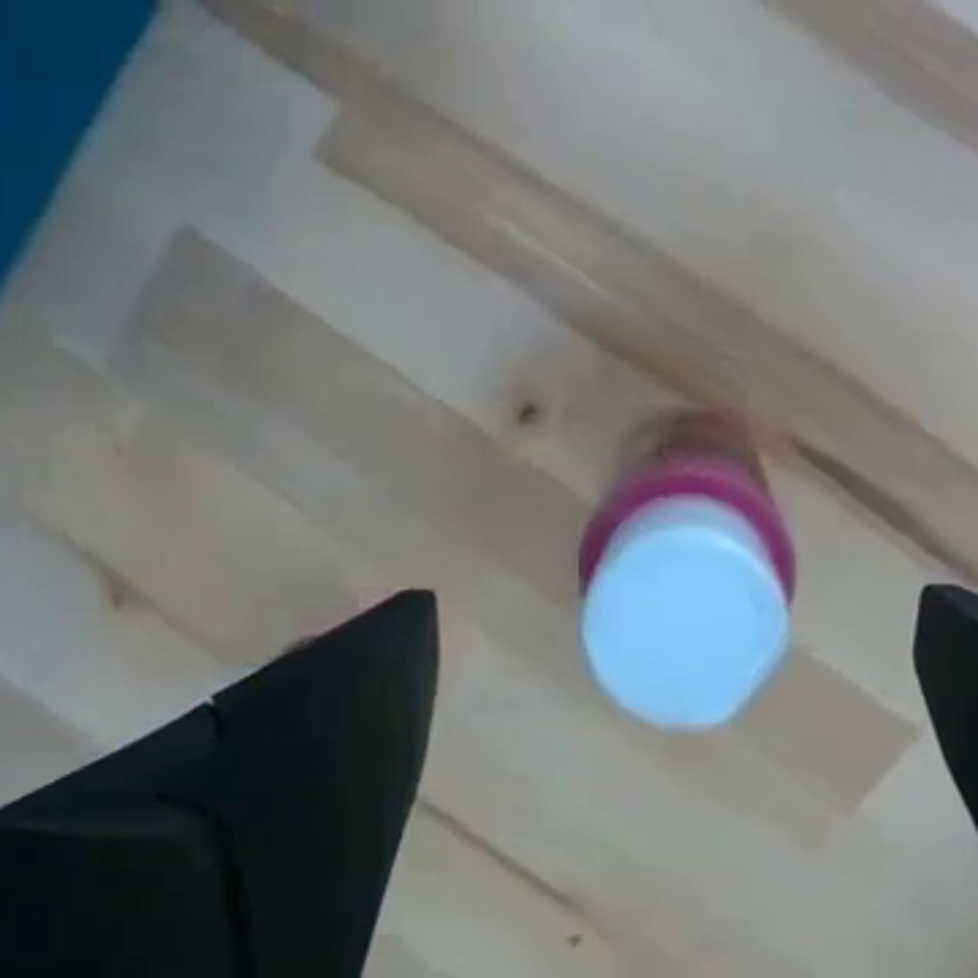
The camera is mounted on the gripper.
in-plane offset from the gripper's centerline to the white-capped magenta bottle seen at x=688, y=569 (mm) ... left by 1, up by 6
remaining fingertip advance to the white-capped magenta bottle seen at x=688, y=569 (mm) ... 5
